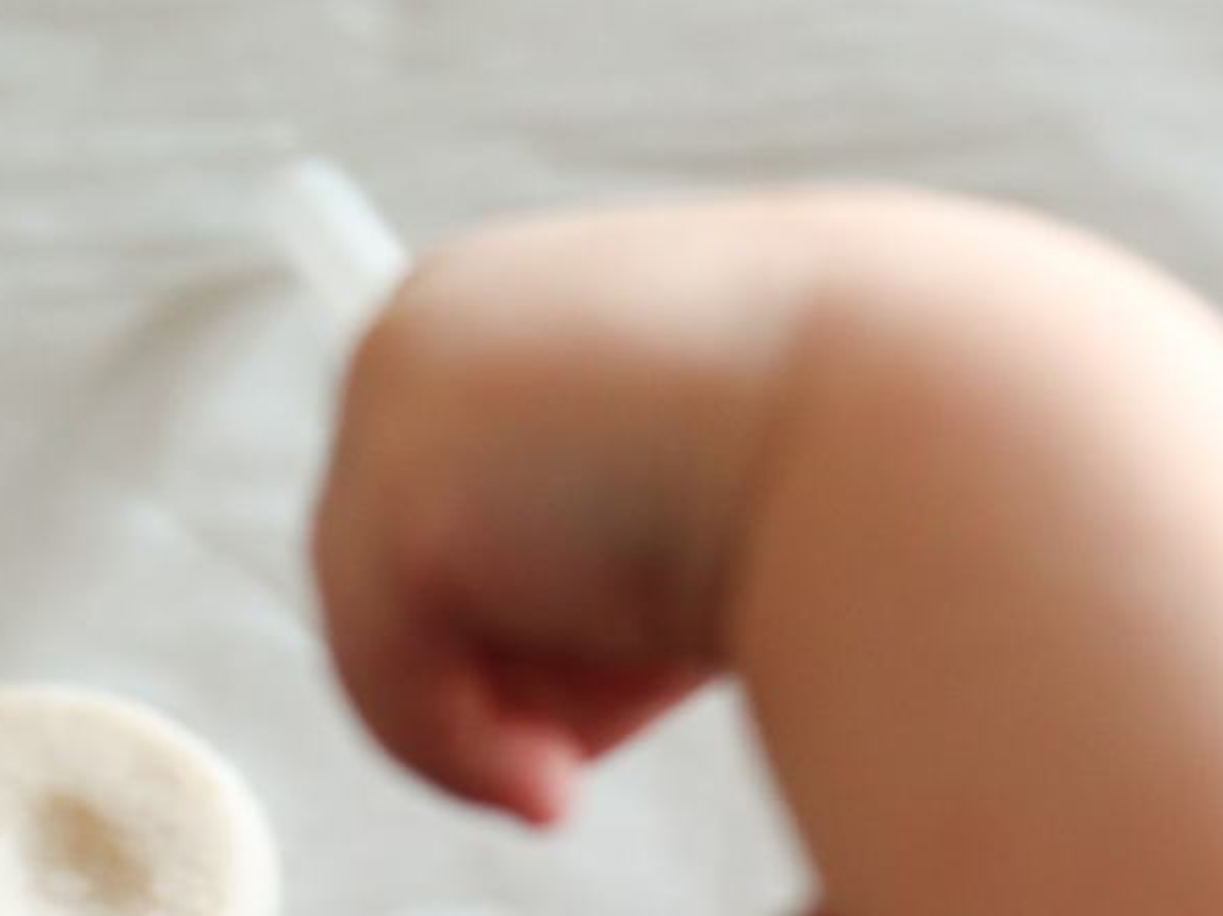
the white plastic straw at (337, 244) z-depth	0.427 m.
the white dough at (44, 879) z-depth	0.389 m.
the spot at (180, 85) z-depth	0.460 m.
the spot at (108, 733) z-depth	0.395 m.
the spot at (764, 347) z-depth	0.269 m.
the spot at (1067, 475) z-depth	0.258 m.
